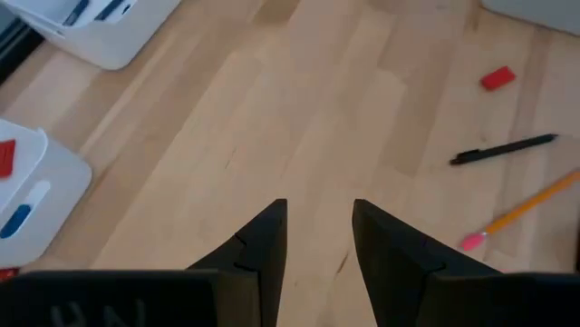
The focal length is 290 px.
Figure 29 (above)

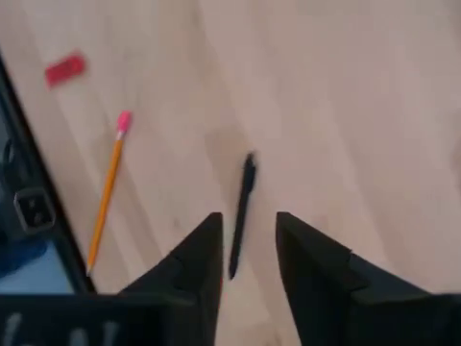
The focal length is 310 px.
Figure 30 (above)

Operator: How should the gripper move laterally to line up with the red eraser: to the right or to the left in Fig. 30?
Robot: Left.
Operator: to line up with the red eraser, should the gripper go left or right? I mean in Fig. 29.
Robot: Left.
